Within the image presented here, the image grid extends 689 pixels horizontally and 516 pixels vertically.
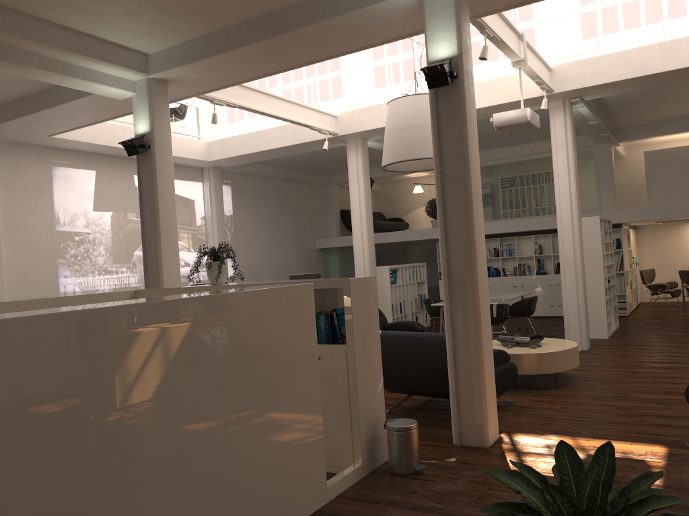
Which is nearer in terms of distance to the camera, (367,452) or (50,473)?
(50,473)

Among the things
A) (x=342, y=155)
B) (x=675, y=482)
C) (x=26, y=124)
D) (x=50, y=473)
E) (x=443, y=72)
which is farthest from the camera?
(x=342, y=155)

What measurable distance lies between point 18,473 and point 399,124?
802 cm

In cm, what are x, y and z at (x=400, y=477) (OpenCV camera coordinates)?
(53, 208, 566)

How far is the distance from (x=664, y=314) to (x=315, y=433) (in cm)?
1491

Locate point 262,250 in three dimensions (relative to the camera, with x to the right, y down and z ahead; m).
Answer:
(-2.61, -0.22, 18.91)

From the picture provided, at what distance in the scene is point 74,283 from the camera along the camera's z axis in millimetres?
13213

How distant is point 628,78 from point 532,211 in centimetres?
827

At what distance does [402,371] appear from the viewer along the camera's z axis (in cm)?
767

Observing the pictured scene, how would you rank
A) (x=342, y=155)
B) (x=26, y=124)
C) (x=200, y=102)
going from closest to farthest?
(x=26, y=124) < (x=200, y=102) < (x=342, y=155)

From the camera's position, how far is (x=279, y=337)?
15.6ft

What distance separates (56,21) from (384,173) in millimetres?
14449

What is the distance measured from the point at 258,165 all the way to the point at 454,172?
41.9ft

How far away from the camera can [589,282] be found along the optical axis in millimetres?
13257

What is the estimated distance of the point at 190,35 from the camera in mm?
8178

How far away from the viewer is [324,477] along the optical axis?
517 cm

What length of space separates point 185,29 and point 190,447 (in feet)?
19.9

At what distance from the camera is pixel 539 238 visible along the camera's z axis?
1825cm

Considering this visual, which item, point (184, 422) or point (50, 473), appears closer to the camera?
point (50, 473)

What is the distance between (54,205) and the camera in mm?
12914

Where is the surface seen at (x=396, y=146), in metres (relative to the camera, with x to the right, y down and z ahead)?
(0.86, -1.84, 9.79)

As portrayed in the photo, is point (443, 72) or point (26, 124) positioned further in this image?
point (26, 124)

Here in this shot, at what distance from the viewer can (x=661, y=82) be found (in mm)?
11033
